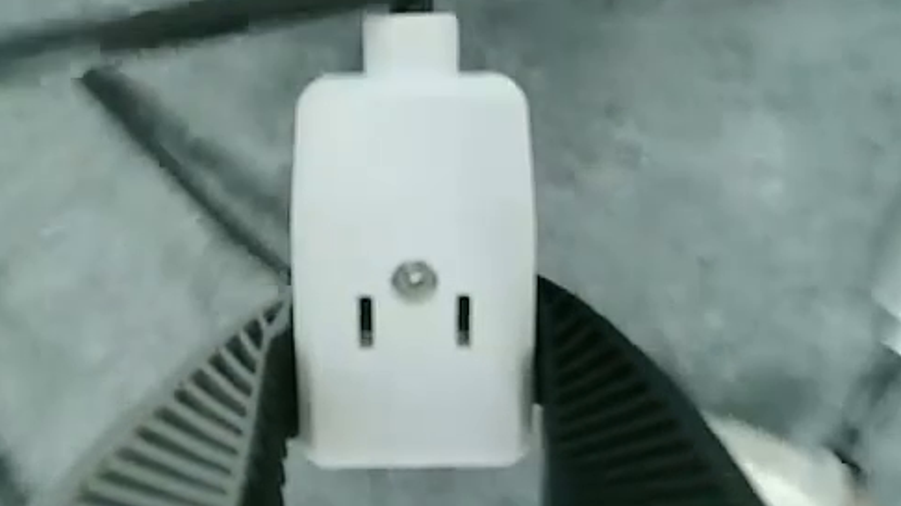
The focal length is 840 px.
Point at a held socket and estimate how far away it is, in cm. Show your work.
Position in the image: (412, 204)
Endpoints: (408, 15), (418, 467)
Apparent size = sqrt((418 - 408)^2 + (467 - 15)^2) = 452 px
True size: about 5.9 cm
Depth = focal length * true size / apparent size = 840 * 5.9 / 452 = 11.0 cm
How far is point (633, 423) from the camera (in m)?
0.090
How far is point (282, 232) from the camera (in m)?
0.161
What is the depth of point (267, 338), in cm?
10.5
